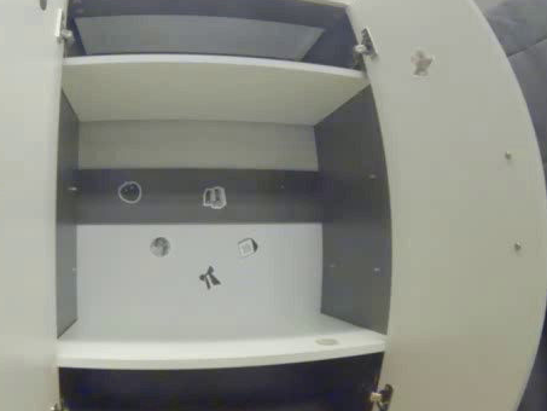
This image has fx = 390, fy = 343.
Prompt: Of the cabinet seen at (210, 191) and the spot at (401, 158), which lies nearer to the camera?
Response: The spot at (401, 158) is closer to the camera.

Prompt: Of the spot at (221, 352) and the spot at (153, 201), which lies nearer to the camera?
Response: The spot at (221, 352) is closer to the camera.

Prompt: Of the spot at (447, 168) and the spot at (156, 265), which lies nearer to the camera?
Response: The spot at (447, 168) is closer to the camera.

Prompt: Of the spot at (291, 287) and the spot at (226, 407), which lies nearer to the camera?
Response: The spot at (226, 407) is closer to the camera.

Prompt: Could you work out the distance between the cabinet seen at (210, 191) and the spot at (291, 287), in centimetres?
Response: Close to 27.9 cm.

